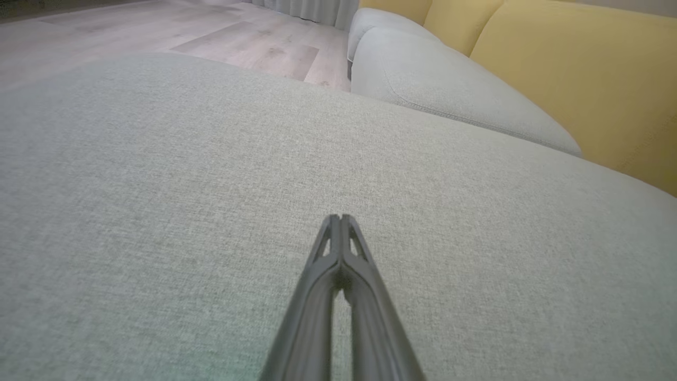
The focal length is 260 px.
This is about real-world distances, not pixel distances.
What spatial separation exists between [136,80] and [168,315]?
26.5 cm

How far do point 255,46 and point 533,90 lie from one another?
165.0 cm

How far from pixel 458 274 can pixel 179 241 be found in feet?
0.540

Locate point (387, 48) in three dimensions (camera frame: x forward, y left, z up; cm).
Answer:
(90.0, -17.1, 54.2)

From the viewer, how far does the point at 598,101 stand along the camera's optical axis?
2.187ft

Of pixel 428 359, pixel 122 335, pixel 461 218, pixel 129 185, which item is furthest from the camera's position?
pixel 461 218

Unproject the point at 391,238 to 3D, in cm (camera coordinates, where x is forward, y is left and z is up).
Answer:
(16.9, -3.5, -2.4)

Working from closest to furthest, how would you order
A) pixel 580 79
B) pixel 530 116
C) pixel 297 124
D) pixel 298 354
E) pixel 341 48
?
pixel 298 354, pixel 297 124, pixel 530 116, pixel 580 79, pixel 341 48

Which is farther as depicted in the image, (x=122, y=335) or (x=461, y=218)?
(x=461, y=218)

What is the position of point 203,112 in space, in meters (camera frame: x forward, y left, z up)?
(0.231, 0.122, 0.081)

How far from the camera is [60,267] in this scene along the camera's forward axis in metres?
0.114

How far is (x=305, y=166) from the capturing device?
202 millimetres

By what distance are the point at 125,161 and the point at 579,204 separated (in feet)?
1.331

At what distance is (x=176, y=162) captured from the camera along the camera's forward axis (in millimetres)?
176

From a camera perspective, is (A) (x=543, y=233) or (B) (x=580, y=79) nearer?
(A) (x=543, y=233)

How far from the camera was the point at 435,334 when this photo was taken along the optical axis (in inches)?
5.27

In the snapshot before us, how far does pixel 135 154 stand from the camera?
0.569 ft

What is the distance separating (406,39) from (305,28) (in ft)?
6.621

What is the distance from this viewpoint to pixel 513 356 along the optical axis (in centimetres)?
13.5

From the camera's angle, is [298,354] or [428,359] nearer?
[298,354]

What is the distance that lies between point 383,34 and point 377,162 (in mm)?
1163

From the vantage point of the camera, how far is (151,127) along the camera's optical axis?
0.652 ft

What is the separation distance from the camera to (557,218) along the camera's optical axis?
0.231 meters
